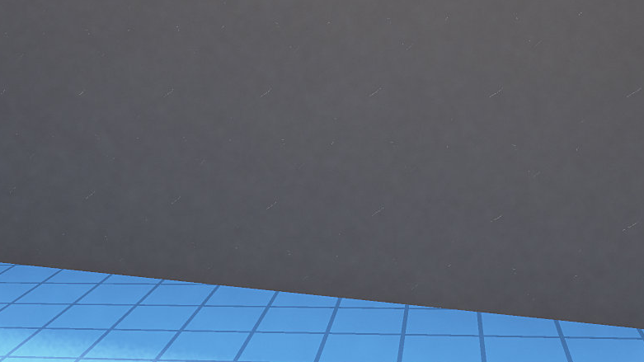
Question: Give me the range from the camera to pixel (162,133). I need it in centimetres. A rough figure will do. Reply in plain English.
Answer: 54 cm from the camera.

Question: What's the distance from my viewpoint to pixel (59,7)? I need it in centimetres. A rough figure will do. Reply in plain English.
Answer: It's roughly 55 cm from the lens.

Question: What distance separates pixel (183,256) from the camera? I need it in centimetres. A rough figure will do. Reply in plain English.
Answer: 55 cm from the camera.

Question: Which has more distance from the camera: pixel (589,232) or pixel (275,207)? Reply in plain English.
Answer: Pixel (275,207).

